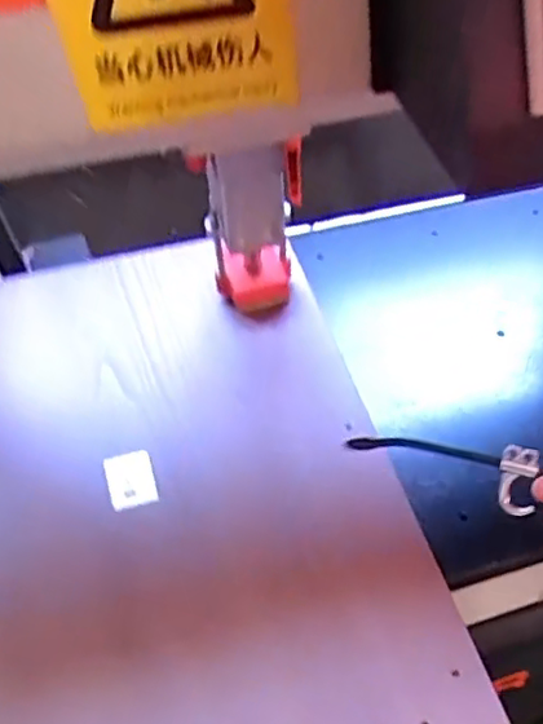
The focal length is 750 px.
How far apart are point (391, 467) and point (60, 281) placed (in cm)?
45.8

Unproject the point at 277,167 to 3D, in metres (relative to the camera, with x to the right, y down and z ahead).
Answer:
(0.014, -0.161, 0.750)

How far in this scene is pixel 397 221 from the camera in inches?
43.64

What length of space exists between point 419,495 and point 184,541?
0.227 meters

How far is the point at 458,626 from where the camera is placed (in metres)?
0.604

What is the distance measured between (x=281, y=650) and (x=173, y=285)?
490mm

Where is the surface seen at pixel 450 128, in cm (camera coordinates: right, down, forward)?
(13.0, -15.6, 56.9)

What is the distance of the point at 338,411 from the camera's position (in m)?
0.804

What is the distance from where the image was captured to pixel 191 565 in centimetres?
68.0

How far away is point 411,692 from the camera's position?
1.833 feet

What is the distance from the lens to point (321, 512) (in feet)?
2.358

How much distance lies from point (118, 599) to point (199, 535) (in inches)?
3.59

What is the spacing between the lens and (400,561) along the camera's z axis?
2.187 feet

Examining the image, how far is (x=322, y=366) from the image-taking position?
2.828 feet

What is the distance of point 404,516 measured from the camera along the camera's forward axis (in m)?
0.707

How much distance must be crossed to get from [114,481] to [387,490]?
26.2 cm

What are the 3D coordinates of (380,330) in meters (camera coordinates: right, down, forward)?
(0.177, -0.040, 1.223)
